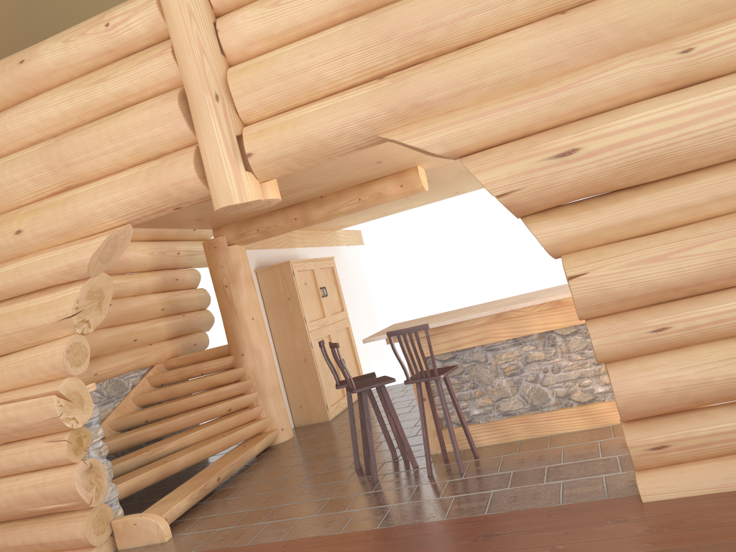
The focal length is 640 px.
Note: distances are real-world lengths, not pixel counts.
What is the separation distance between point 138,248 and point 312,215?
2.58 meters

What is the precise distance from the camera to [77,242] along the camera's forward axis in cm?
543

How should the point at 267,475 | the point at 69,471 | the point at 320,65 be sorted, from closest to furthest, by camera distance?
the point at 320,65 → the point at 69,471 → the point at 267,475

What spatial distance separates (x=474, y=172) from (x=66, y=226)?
11.3 ft

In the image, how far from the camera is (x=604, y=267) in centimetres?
407

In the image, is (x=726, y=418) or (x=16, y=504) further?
(x=16, y=504)

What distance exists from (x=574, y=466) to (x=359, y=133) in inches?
119

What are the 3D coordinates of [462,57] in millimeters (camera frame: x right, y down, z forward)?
(639, -1480, 4310)

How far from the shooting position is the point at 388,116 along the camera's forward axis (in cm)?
449

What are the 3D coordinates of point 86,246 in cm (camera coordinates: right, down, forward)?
(-235, -24, 533)

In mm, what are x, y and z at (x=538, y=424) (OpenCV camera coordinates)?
(1586, 1379, 5923)

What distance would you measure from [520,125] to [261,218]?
489 cm

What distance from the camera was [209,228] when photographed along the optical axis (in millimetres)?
8560

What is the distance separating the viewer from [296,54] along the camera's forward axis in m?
4.64

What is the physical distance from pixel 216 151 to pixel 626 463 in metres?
3.84

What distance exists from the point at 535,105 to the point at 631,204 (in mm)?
896

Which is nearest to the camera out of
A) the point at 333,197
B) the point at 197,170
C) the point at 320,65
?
the point at 320,65

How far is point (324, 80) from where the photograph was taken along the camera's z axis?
15.3ft

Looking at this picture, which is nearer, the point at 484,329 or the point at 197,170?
the point at 197,170

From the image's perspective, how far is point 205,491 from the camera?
6.60 m

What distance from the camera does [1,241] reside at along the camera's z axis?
5579 mm

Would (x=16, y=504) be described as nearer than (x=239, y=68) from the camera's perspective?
No

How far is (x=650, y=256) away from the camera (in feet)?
13.1
